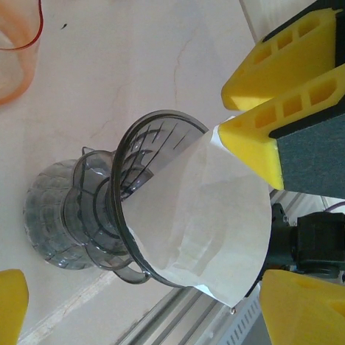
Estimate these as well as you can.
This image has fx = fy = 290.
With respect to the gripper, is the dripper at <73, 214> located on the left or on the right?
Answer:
left
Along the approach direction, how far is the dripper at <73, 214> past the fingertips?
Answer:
10.3 centimeters
